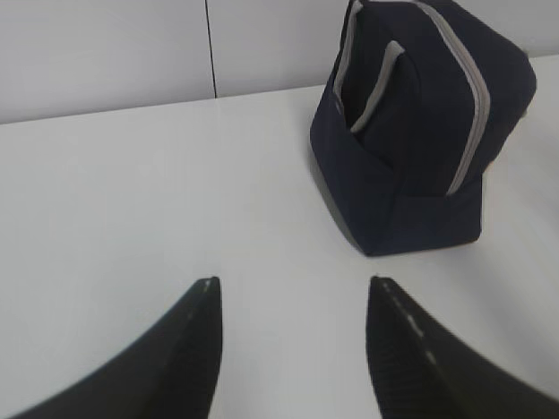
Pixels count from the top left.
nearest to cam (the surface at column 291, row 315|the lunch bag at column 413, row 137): The lunch bag at column 413, row 137
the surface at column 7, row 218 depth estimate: 47.6cm
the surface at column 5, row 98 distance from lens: 58.7cm
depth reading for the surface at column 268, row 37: 62.5cm
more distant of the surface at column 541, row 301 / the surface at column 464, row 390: The surface at column 541, row 301
